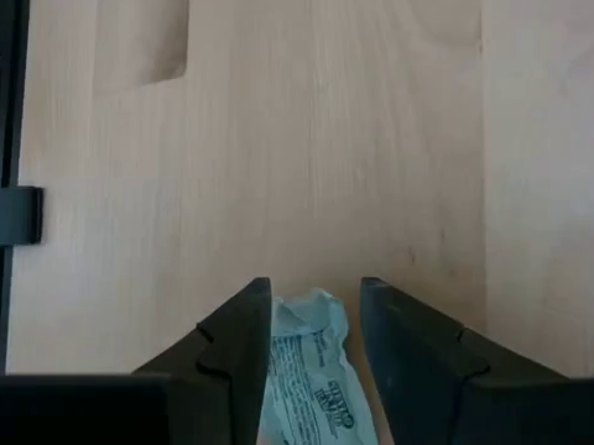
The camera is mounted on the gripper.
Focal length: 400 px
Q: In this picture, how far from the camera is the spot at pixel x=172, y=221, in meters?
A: Approx. 0.134 meters
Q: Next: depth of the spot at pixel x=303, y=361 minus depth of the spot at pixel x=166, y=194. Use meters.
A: Approx. -0.030 meters
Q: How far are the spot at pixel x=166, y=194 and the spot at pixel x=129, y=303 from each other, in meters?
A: Approx. 0.041 meters
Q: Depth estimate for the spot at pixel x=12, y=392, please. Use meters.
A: Approx. 0.034 meters
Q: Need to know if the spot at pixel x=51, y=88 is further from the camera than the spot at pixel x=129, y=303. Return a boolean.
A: True
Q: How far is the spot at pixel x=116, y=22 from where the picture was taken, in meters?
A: Approx. 0.151 meters
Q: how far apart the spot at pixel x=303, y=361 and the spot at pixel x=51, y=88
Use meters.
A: Approx. 0.151 meters
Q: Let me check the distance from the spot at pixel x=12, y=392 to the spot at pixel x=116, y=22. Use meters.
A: Approx. 0.155 meters
